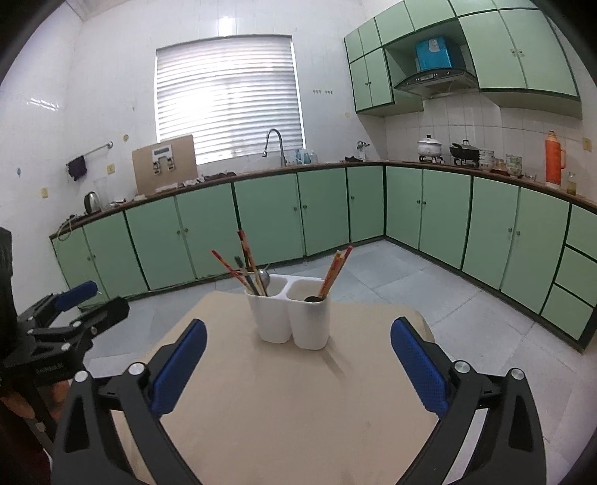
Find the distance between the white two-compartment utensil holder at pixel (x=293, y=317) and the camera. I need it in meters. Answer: approx. 0.384 meters
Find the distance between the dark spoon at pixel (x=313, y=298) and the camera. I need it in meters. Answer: approx. 0.369 meters
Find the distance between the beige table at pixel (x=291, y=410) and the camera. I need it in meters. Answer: approx. 0.294 meters
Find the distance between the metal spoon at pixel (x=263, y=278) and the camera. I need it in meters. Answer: approx. 0.451 meters
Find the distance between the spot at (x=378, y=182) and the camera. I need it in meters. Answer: approx. 1.972 meters
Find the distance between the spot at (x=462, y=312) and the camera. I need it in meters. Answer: approx. 1.074 meters
